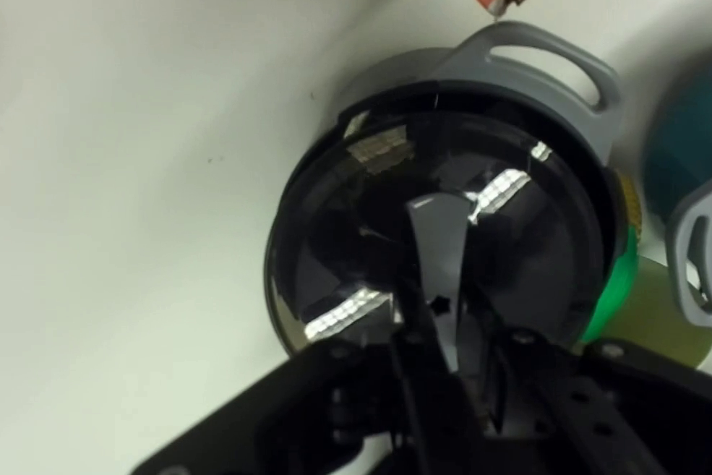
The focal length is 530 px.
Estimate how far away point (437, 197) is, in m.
0.155
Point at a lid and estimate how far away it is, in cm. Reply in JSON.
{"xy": [342, 249], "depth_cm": 17.1}
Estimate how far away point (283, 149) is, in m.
0.258
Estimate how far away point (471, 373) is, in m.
0.147
